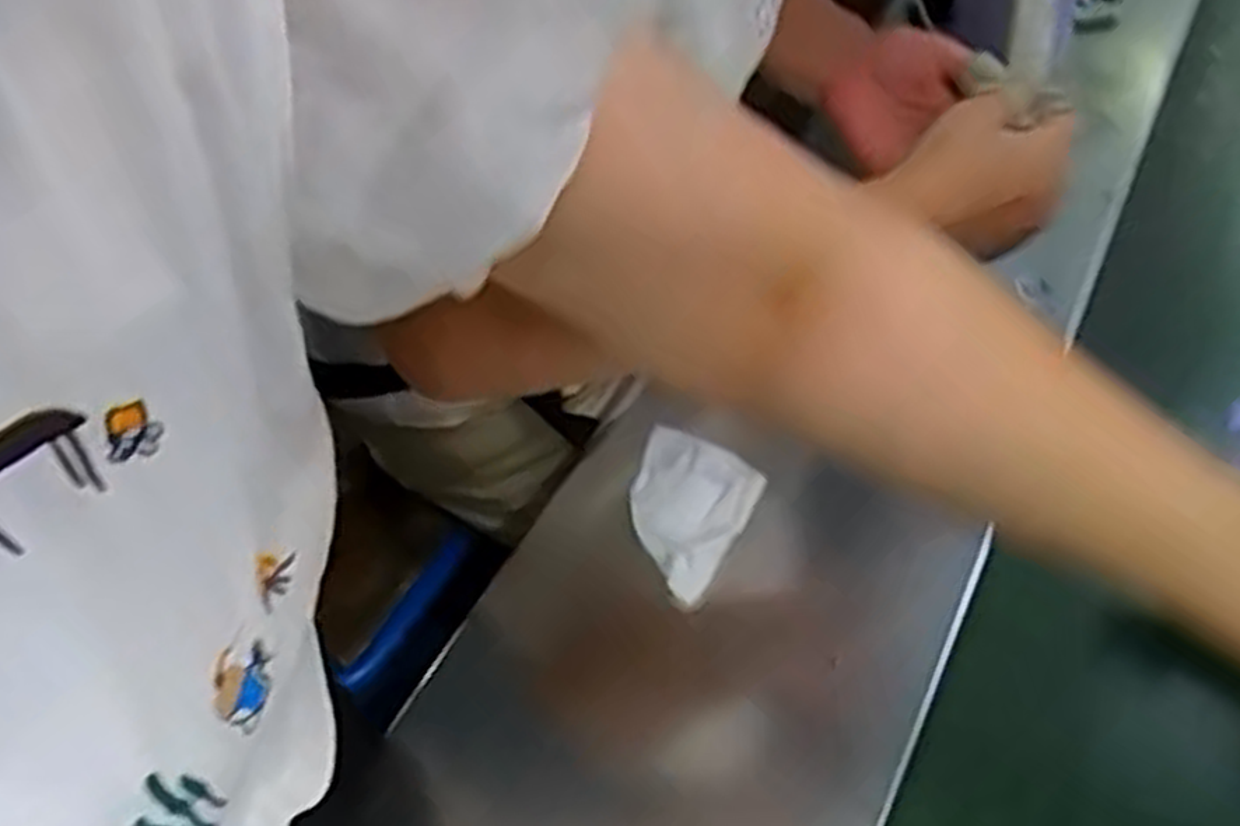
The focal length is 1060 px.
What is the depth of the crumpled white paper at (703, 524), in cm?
58.0
